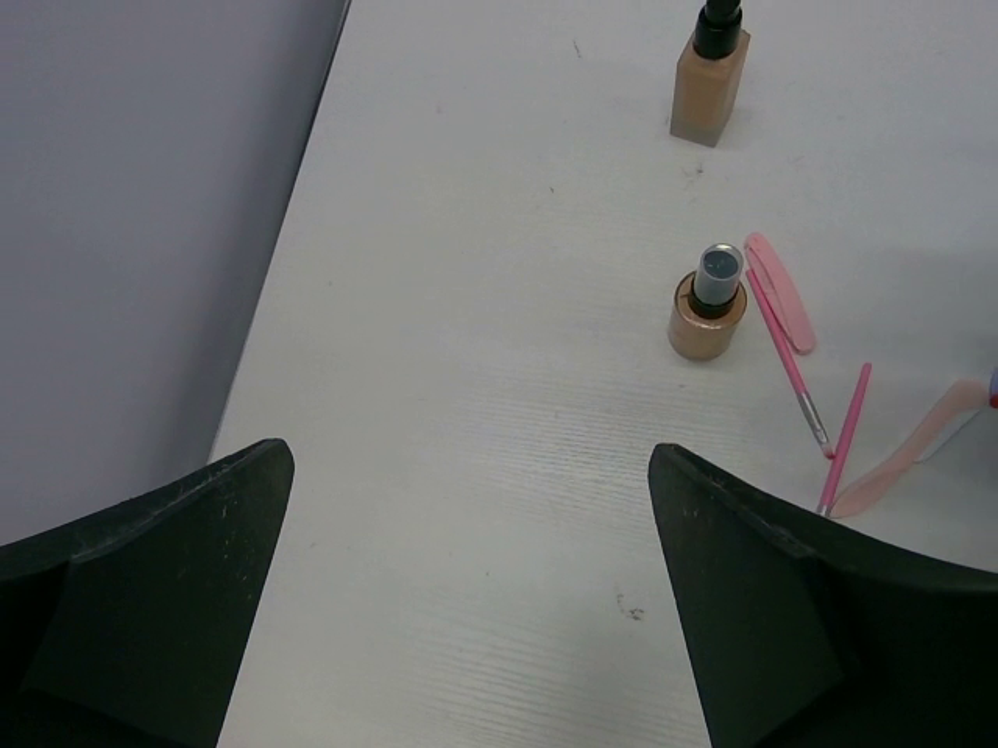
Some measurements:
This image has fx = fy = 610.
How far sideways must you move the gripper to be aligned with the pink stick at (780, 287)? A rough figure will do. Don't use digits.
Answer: seventeen centimetres right
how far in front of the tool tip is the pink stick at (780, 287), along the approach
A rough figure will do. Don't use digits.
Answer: nineteen centimetres
